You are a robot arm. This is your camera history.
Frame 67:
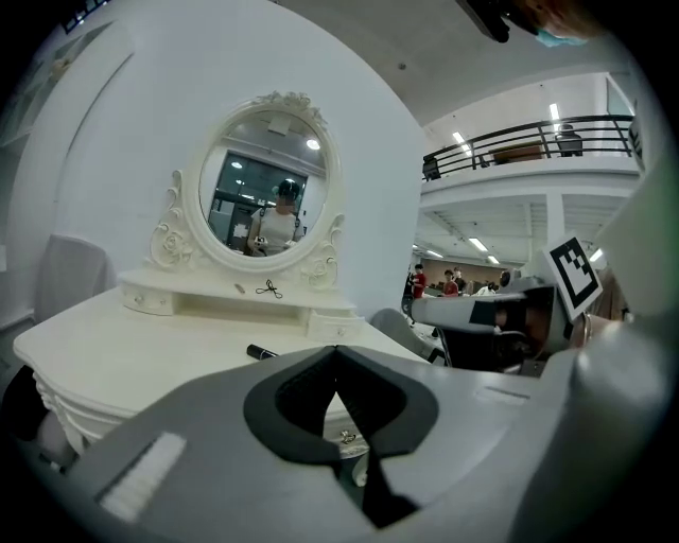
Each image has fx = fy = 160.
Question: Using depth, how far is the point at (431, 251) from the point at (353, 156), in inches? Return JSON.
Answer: {"value_in": 160.9}

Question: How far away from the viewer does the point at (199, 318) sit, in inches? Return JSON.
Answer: {"value_in": 14.0}

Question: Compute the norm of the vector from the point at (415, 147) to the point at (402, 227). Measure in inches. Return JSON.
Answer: {"value_in": 23.2}

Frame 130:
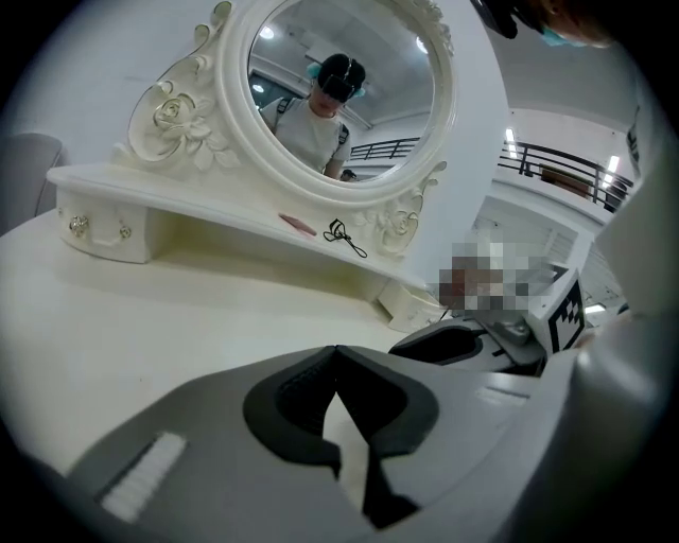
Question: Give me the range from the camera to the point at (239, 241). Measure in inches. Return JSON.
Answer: {"value_in": 9.6}

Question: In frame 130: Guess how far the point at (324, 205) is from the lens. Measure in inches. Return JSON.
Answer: {"value_in": 11.5}

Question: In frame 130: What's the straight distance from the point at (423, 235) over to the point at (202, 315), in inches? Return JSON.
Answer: {"value_in": 23.9}

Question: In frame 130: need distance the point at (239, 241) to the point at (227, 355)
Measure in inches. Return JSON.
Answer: {"value_in": 7.6}

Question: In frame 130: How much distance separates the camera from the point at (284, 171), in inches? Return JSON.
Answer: {"value_in": 9.0}

